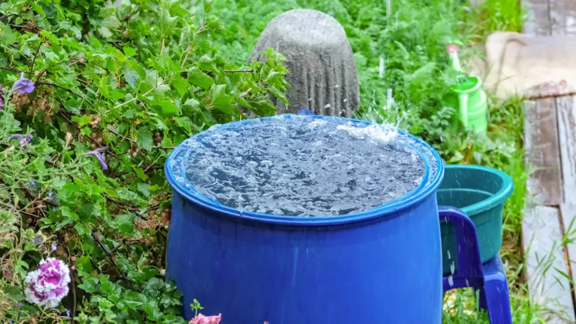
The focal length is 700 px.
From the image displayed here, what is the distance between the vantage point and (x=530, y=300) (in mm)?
2773

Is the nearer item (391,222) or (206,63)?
(391,222)

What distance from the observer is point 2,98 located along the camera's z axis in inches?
75.0

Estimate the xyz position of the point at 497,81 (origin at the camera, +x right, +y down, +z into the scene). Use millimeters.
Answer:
(1391, -531, 4617)

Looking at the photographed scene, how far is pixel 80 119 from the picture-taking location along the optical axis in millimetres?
1831

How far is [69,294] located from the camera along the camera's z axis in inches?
70.8

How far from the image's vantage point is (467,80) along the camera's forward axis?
13.7 ft

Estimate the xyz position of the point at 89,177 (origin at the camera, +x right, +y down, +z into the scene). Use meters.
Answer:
(-0.51, 0.04, 1.78)

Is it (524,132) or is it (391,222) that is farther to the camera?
(524,132)

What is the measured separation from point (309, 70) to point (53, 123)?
4.71 ft

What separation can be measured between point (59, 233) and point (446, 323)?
141cm

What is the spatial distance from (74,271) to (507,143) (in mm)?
2919

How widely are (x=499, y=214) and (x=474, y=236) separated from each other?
522 millimetres

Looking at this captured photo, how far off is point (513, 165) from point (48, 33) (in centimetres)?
262

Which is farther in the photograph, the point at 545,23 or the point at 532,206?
the point at 545,23

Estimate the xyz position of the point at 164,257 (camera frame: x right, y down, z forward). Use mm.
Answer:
(-382, 293, 2146)

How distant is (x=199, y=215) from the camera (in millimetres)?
1629

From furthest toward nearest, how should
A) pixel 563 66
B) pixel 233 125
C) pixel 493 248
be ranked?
1. pixel 563 66
2. pixel 493 248
3. pixel 233 125

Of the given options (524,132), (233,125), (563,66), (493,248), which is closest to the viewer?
(233,125)

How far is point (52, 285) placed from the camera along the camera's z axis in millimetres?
1390

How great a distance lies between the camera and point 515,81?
478 cm

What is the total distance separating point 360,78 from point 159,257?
2144 mm

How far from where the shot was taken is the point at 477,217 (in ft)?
7.86
